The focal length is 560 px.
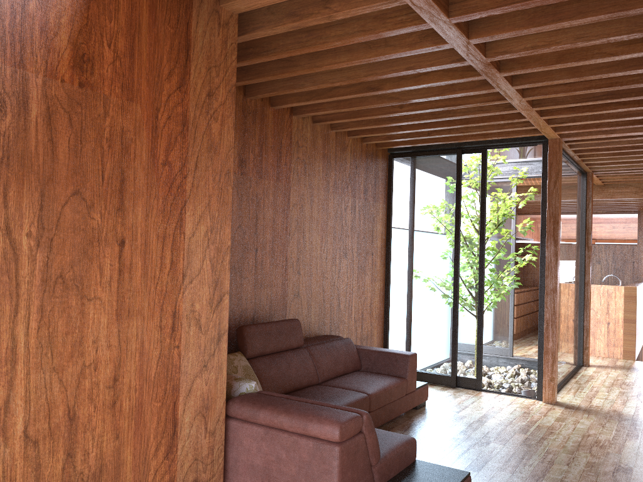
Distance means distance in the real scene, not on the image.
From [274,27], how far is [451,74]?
3.98 feet

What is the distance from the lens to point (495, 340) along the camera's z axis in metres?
7.15

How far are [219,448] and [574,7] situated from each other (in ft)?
8.18

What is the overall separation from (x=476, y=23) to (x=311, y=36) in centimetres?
82

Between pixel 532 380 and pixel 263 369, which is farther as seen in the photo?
pixel 532 380

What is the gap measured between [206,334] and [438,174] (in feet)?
11.8

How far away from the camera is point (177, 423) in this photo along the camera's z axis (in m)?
2.24

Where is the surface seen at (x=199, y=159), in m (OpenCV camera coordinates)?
(-0.54, -0.35, 2.32)

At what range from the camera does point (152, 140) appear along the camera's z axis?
211cm

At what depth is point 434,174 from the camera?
546cm

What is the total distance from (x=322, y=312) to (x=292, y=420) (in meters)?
2.37

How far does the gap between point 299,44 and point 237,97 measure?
97 centimetres

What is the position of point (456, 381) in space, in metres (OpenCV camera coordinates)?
(1.20, 1.31, 5.29)

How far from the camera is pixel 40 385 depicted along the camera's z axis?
1.75 meters

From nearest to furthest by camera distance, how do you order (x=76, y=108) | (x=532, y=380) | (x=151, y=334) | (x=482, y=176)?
(x=76, y=108) < (x=151, y=334) < (x=482, y=176) < (x=532, y=380)

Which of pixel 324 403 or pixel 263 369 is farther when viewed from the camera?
pixel 263 369

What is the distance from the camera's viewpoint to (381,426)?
158 inches

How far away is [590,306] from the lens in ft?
21.8

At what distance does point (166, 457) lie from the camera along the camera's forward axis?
7.19ft

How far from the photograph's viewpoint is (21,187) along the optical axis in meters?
1.69

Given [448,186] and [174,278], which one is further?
[448,186]

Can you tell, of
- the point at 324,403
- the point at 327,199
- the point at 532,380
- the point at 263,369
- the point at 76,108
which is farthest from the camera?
the point at 532,380

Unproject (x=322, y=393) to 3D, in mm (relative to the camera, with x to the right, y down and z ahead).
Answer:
(-54, 979, 3656)
